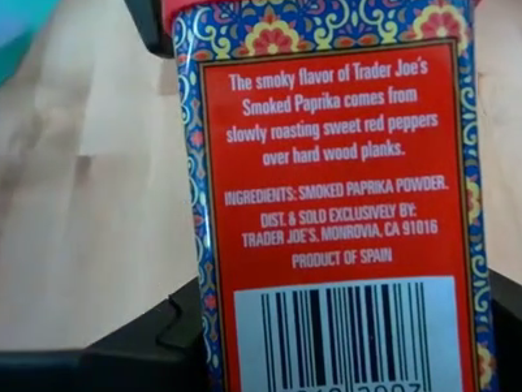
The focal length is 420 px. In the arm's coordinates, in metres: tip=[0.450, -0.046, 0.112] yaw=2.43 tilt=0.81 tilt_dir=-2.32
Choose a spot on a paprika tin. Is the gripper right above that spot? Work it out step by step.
Paprika tin: at (339, 171)
Spot straight below the gripper: (343, 261)
Offset right in the picture ≈ -0.007 m
Offset up in the picture ≈ -0.004 m
Picture right, in the arm's axes = (cos(yaw), sin(yaw)) = (cos(2.43), sin(2.43)) = (-0.757, 0.653)
Picture up, in the arm's axes = (-sin(yaw), cos(yaw)) = (-0.653, -0.757)
Move = offset right × picture right + offset up × picture up = -0.007 × (-0.757, 0.653) + (-0.004) × (-0.653, -0.757) = (0.008, -0.002) m
New position = tip + move = (0.450, -0.046) + (0.008, -0.002) = (0.458, -0.048) m
Distance to move = √(0.008² + (-0.002)²) = 0.008 m
Lined up (within 0.02 m)? 0.008 < 0.02, so yes
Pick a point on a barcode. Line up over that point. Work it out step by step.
Barcode: at (349, 347)
Spot straight below the gripper: (343, 261)
Offset right in the picture ≈ -0.005 m
Offset up in the picture ≈ -0.026 m
Picture right, in the arm's axes = (cos(yaw), sin(yaw)) = (cos(2.43), sin(2.43)) = (-0.757, 0.653)
Picture up, in the arm's axes = (-sin(yaw), cos(yaw)) = (-0.653, -0.757)
Move = offset right × picture right + offset up × picture up = -0.005 × (-0.757, 0.653) + (-0.026) × (-0.653, -0.757) = (0.021, 0.016) m
New position = tip + move = (0.450, -0.046) + (0.021, 0.016) = (0.471, -0.030) m
Distance to move = √(0.021² + 0.016²) = 0.026 m
Lined up before the move (within 0.02 m)? 0.026 ≥ 0.02, so no
